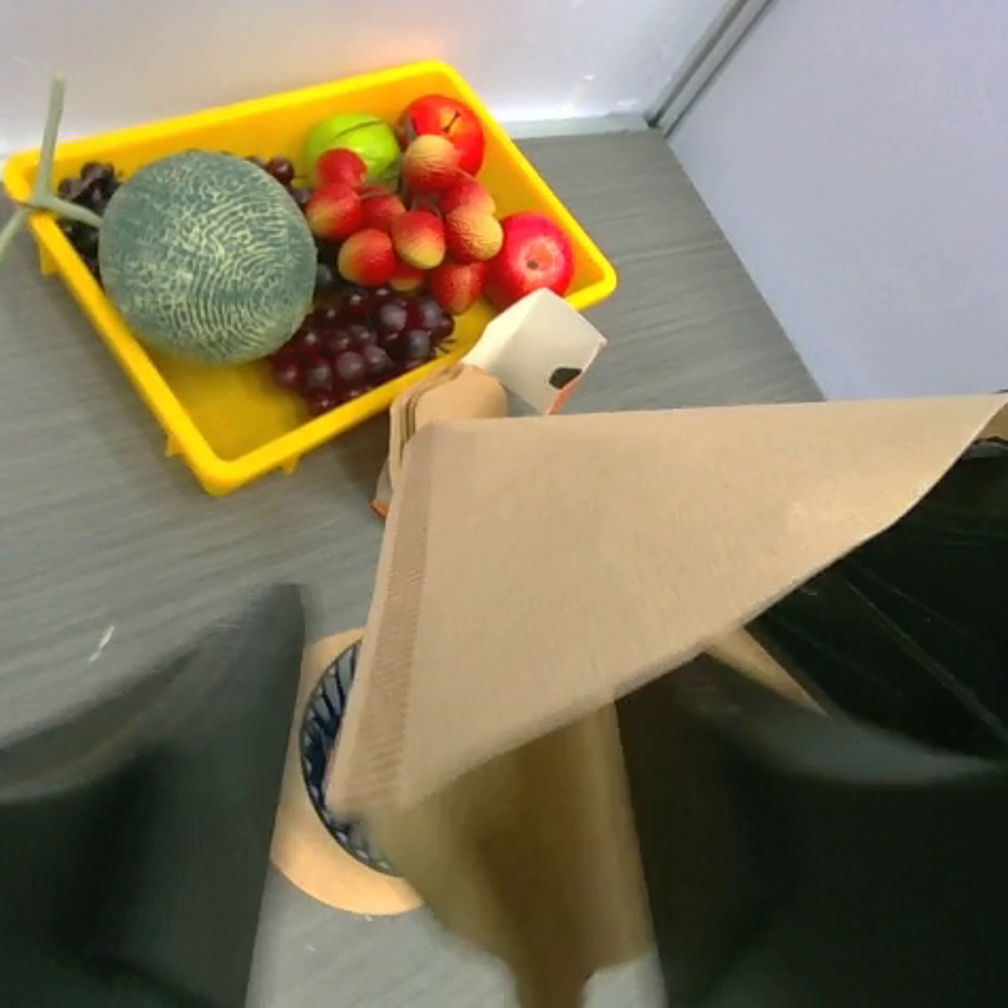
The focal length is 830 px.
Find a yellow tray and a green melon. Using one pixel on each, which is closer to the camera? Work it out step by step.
Yellow tray: at (231, 424), depth ≈ 54.9 cm
Green melon: at (204, 240), depth ≈ 42.9 cm
Comparison: 42.9 < 54.9
Closer: green melon
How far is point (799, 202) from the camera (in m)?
0.81
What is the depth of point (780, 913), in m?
0.07
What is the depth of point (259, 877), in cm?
11.2
